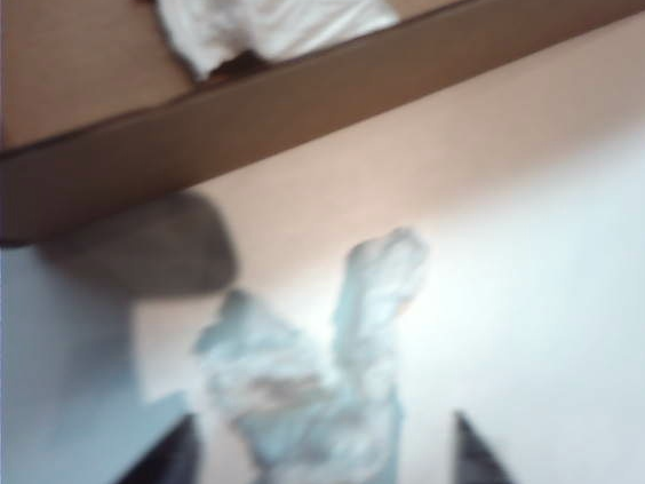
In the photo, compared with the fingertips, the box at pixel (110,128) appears higher.
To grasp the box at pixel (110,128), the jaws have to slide left.
